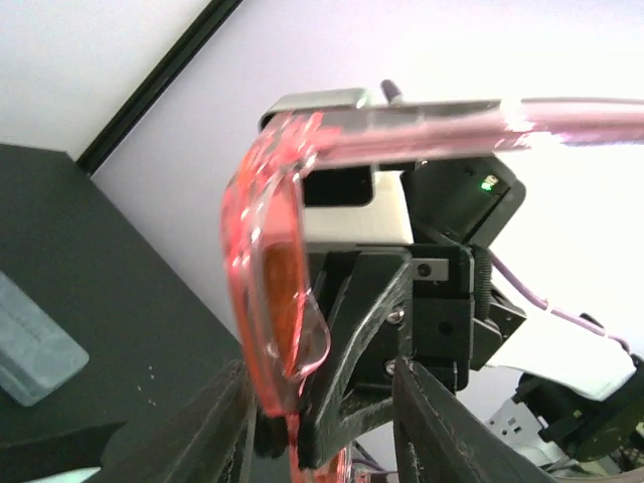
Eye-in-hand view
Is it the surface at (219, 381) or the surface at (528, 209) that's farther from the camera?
the surface at (528, 209)
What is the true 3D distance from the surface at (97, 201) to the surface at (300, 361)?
about 743 mm
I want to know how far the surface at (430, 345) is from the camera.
about 172 mm
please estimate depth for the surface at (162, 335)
about 599 mm
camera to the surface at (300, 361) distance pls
about 103 mm
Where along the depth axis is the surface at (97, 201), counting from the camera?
about 715 mm
